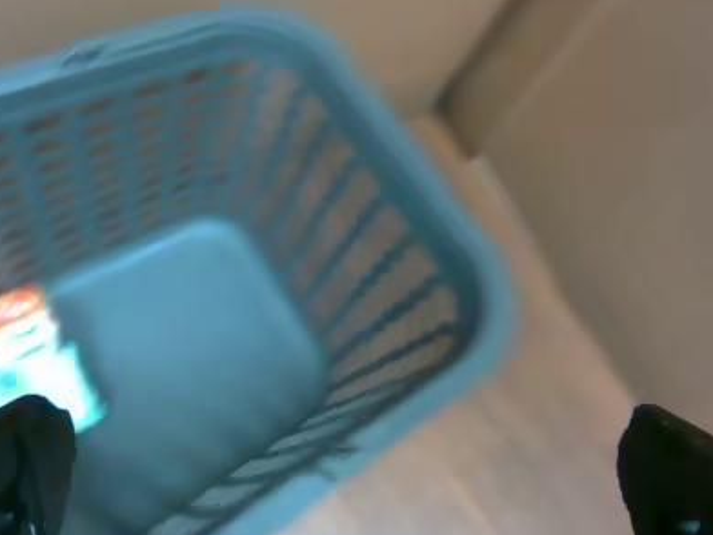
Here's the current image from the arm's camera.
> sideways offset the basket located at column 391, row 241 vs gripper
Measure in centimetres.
3.9 centimetres to the right.
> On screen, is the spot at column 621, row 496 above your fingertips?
No.
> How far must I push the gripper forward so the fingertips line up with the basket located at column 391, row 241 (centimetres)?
Approx. 31.2 centimetres.
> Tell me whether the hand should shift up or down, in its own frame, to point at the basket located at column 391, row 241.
Down.
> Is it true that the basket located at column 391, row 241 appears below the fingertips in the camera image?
No.
